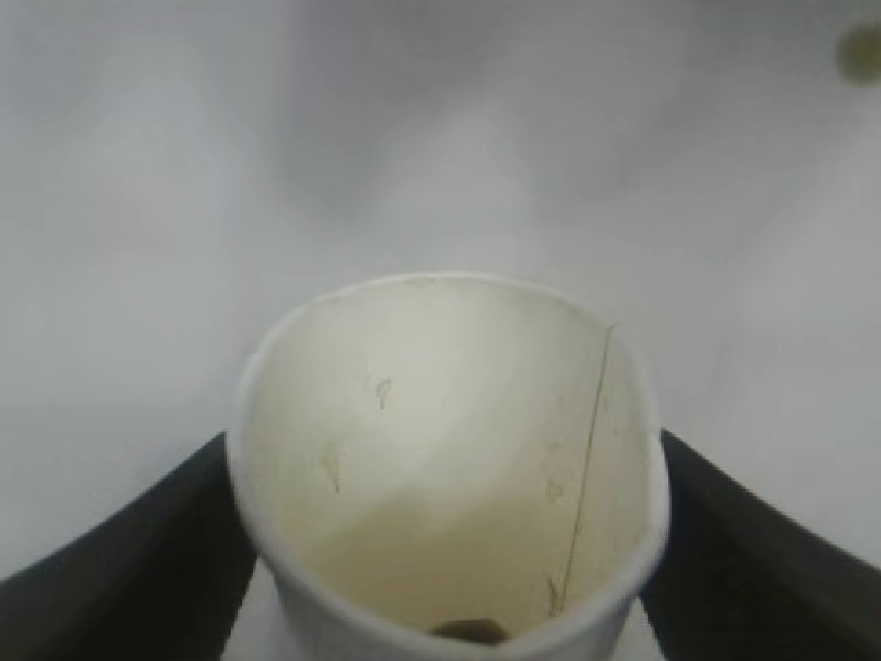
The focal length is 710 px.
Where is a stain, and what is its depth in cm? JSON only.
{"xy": [383, 386], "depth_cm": 15.3}
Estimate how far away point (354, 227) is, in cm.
20.2
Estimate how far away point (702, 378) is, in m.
0.18
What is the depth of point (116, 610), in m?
0.07
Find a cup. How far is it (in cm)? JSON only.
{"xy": [448, 468], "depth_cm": 16.6}
